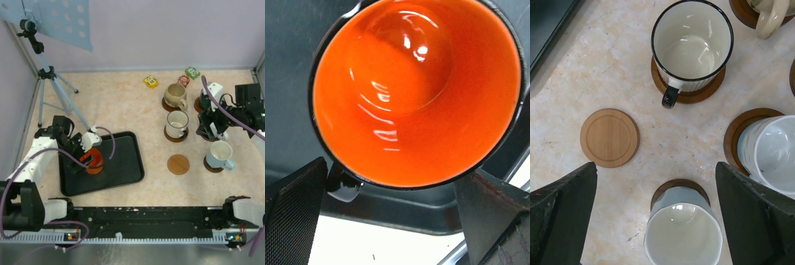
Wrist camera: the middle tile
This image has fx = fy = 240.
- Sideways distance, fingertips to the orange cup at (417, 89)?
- right 1.8 cm
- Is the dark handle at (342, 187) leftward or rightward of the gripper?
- left
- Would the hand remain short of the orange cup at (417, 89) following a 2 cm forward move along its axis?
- yes
